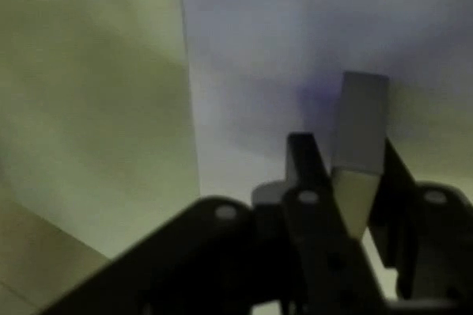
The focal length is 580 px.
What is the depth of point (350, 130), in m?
0.146
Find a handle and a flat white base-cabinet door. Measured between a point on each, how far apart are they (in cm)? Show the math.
Handle: at (362, 118), depth: about 14.9 cm
Flat white base-cabinet door: at (456, 19), depth: about 14.3 cm
Difference in the image plane: about 3.3 cm
Depth difference = 14.9 - 14.3 = 0.6 cm
Total distance = sqrt(difference in the image plane^2 + depth difference^2) = sqrt(3.3^2 + 0.6^2) = 3.4 cm
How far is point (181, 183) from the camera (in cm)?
57.0
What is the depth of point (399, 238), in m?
0.133
